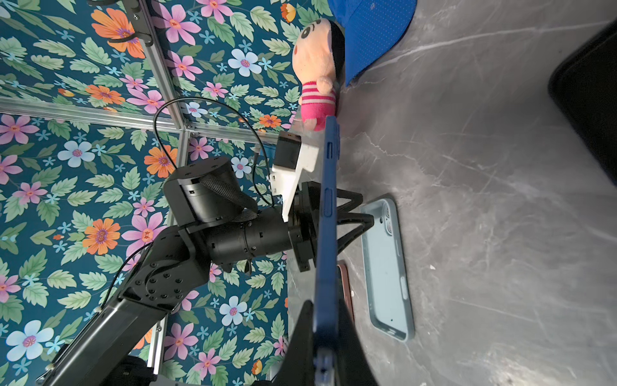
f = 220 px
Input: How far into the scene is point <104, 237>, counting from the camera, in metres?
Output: approximately 0.686 metres
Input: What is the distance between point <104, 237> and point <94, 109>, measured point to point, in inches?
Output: approximately 15.9 inches
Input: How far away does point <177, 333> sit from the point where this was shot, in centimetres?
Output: approximately 69.2 centimetres
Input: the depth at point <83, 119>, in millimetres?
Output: approximately 729 millimetres
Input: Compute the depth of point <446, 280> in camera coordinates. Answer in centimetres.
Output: approximately 19.9 centimetres
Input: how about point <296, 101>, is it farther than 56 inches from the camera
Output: no
